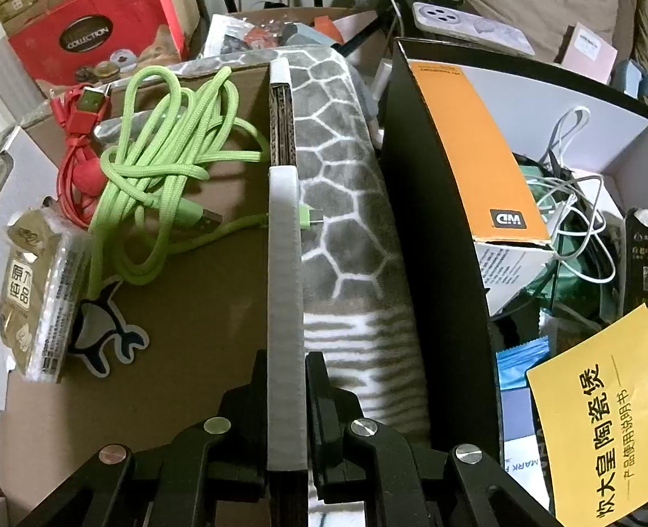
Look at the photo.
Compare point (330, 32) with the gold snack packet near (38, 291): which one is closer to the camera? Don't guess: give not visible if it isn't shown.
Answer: gold snack packet near (38, 291)
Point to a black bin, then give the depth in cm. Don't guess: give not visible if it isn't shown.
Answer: (430, 247), 14 cm
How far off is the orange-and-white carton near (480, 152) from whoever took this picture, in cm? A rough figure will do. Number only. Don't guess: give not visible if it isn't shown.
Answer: 14
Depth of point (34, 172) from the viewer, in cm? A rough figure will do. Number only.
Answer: 16
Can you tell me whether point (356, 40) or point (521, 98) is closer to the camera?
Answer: point (521, 98)
